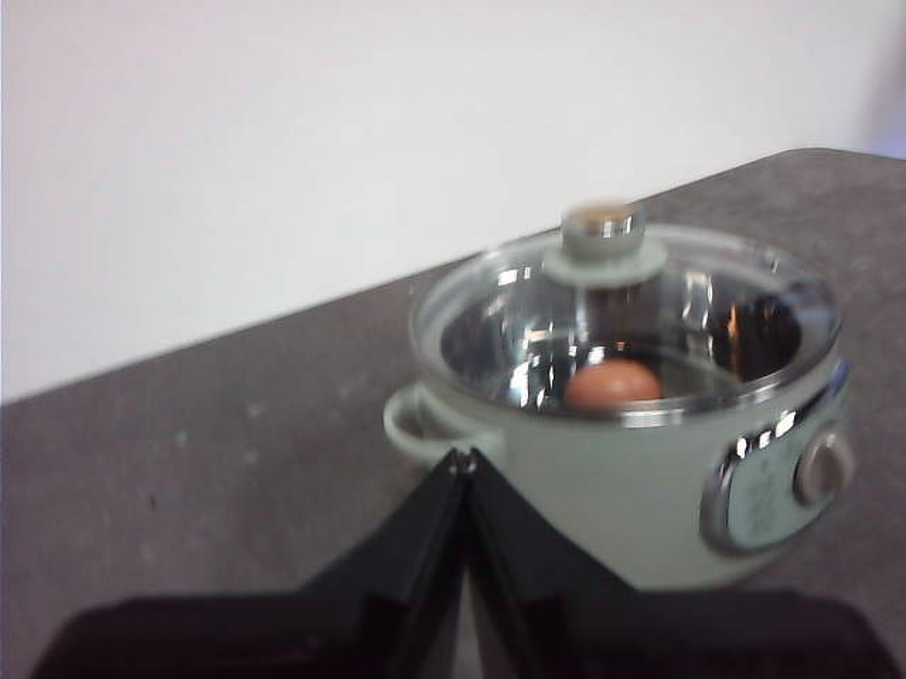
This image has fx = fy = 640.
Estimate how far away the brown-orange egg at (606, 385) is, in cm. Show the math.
True size ~ 5.8 cm
Edges: (565, 396), (654, 374)
Apparent size = sqrt((654 - 565)**2 + (396 - 374)**2) = 92 px
Distance from the camera = focal length * true size / apparent size = 640 * 5.8 / 92 = 40.3 cm
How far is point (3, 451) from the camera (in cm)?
59.2
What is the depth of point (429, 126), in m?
0.772
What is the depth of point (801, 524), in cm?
31.2
